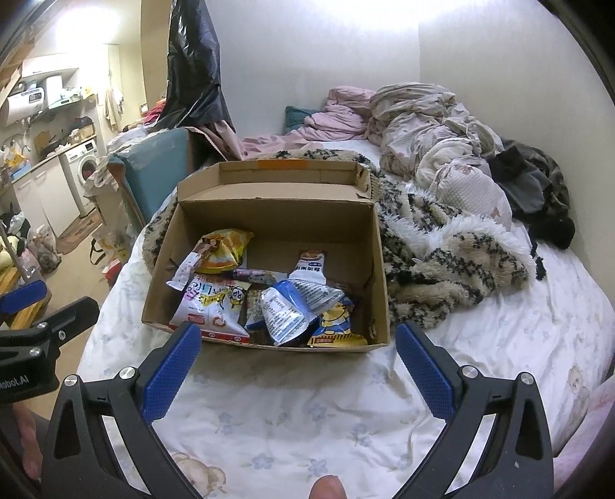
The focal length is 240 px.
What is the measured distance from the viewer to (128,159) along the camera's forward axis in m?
0.46

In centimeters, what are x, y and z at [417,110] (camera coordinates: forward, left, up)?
(89.8, -58.7, 71.5)

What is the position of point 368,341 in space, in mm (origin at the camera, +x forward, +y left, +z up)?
(285, -91, -112)

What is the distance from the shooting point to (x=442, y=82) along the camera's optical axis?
3.344 ft

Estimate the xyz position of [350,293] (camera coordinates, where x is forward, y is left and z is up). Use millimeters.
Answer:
(342, -78, -56)

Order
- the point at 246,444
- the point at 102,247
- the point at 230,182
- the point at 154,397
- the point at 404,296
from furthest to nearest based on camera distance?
the point at 102,247, the point at 230,182, the point at 404,296, the point at 246,444, the point at 154,397

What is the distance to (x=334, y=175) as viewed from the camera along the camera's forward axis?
452mm

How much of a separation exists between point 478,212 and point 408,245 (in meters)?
0.24

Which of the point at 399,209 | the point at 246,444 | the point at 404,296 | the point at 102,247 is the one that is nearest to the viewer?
the point at 246,444

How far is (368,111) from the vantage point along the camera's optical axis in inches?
49.73

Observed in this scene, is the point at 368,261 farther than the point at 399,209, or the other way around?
the point at 399,209

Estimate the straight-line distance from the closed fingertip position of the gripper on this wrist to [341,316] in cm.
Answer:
16.3

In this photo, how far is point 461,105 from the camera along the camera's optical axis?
32.81 inches

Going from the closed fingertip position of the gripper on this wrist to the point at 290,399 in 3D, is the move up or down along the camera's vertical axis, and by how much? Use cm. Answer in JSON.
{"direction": "down", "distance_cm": 13.5}

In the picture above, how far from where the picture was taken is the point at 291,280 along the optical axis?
0.900 ft

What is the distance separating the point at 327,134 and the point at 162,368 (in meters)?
1.46

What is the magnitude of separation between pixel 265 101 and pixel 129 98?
2468mm

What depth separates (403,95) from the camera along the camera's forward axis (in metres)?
0.96

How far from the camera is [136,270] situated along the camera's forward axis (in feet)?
1.40

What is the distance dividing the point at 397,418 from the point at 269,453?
0.495 feet

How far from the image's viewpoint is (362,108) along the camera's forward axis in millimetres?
1277

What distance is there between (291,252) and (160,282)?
0.21 metres

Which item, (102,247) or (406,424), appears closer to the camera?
(406,424)

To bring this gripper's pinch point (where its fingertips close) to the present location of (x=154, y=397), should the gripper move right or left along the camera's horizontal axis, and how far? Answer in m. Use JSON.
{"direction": "left", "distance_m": 0.052}

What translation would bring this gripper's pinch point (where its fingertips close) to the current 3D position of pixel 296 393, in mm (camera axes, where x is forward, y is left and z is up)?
(123, 3, -130)

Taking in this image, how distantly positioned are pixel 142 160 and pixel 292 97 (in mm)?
1276

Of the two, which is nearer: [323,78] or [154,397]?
[154,397]
